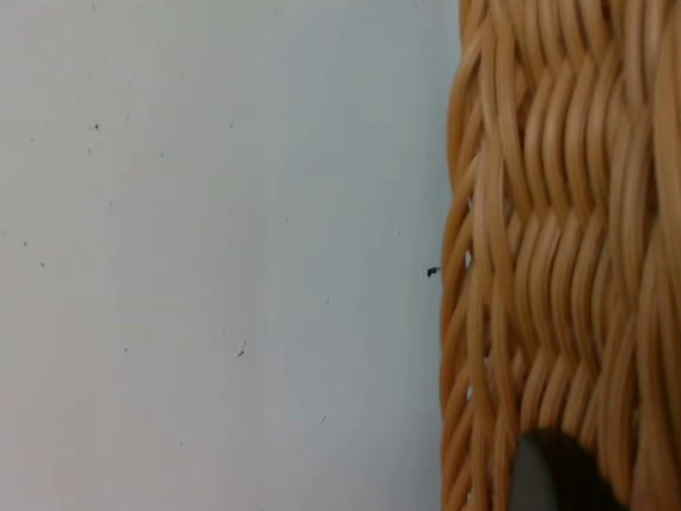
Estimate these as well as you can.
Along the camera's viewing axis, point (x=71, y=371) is 8.8 inches out.
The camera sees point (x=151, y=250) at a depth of 9.4 inches.
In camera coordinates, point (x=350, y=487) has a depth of 11.4 inches.
